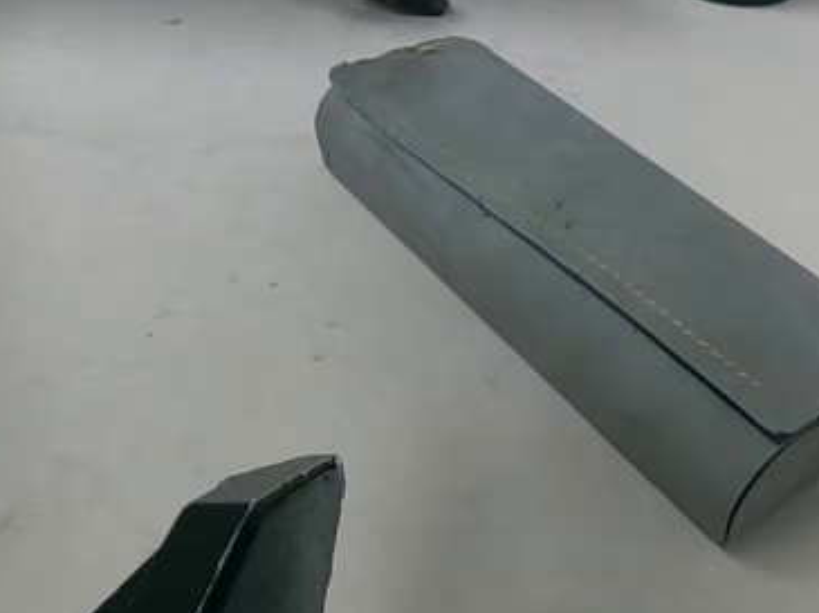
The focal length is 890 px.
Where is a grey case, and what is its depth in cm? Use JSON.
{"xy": [613, 279], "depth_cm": 16.5}
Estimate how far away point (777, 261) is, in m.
0.173
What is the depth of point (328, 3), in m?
0.277
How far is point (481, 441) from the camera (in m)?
0.174
